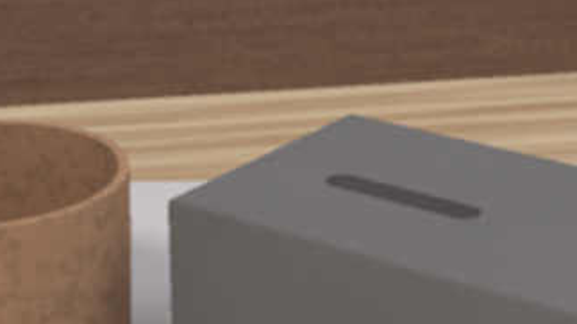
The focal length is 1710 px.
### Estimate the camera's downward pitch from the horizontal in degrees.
21°.

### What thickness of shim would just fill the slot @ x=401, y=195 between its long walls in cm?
0.6 cm.

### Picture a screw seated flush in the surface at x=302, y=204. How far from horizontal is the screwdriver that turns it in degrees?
90°.

